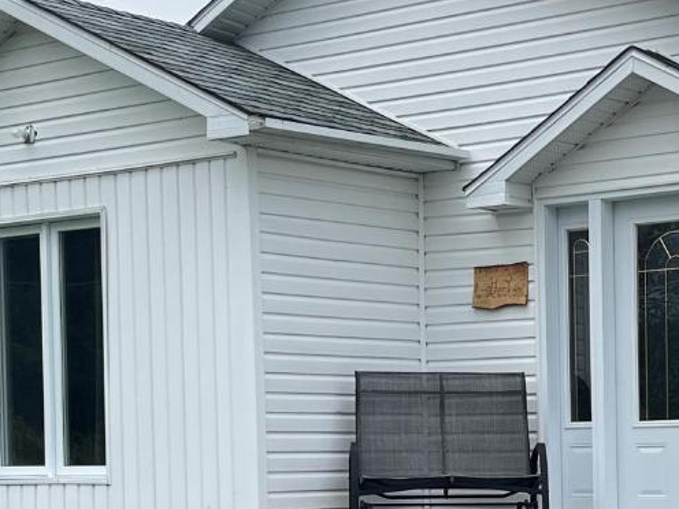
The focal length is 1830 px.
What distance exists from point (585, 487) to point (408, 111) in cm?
266

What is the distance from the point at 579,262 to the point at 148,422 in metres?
2.74

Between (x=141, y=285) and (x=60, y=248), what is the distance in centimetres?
79

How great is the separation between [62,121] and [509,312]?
119 inches

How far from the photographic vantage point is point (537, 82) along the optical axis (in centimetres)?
1116

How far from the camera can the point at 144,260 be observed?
10920mm

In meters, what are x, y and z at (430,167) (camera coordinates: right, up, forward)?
(0.57, 0.55, 11.43)

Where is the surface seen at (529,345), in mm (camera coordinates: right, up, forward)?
(1141, -548, 10989)

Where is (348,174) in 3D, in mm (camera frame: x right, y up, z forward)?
(54, 487, 11100)

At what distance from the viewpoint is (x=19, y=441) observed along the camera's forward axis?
11643mm

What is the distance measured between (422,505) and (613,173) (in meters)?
2.30

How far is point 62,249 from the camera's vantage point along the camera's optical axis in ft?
37.5

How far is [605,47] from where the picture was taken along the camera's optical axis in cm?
1090

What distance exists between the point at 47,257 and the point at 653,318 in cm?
377

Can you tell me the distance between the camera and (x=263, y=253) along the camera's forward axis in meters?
10.5

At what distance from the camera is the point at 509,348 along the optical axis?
36.4 feet

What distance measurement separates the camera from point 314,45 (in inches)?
482

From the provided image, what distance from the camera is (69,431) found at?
11.4 m
